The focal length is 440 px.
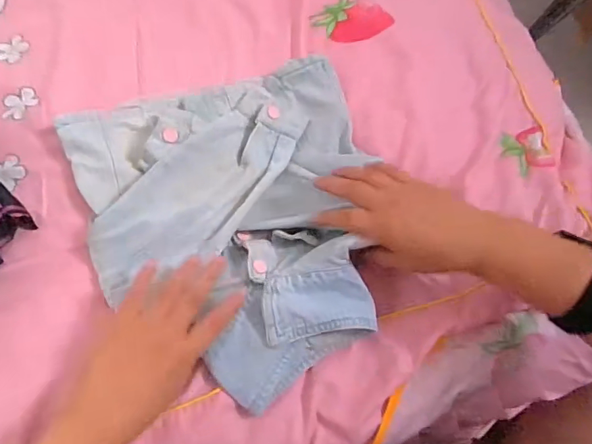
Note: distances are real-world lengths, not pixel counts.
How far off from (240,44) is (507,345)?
1.555 ft

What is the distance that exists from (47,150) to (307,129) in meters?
0.292

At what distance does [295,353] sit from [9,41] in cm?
53.4

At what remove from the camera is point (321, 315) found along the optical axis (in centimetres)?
39.9

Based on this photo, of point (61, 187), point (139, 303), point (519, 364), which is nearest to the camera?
point (139, 303)

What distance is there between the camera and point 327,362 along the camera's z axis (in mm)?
423

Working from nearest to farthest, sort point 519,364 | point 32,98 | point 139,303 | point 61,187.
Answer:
point 139,303 < point 519,364 < point 61,187 < point 32,98

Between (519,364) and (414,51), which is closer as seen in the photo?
(519,364)

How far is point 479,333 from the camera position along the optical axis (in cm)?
41.3

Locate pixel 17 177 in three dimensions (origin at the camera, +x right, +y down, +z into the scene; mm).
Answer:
(-303, -48, 482)

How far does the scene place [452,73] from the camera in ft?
1.748

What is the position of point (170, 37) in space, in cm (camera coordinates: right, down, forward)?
(-16.3, -24.0, 57.6)

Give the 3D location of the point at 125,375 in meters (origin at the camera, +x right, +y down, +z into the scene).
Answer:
(-0.134, 0.121, 0.349)

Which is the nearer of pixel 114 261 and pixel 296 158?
pixel 114 261

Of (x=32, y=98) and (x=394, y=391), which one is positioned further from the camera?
(x=32, y=98)

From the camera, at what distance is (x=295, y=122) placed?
0.507m

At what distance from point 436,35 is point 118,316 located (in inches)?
19.23

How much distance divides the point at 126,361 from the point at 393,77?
1.380 ft

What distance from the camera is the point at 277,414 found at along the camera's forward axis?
1.349ft

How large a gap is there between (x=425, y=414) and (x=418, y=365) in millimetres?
46

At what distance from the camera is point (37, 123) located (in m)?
0.511

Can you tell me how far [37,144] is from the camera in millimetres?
499

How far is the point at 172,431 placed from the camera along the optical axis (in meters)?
0.392
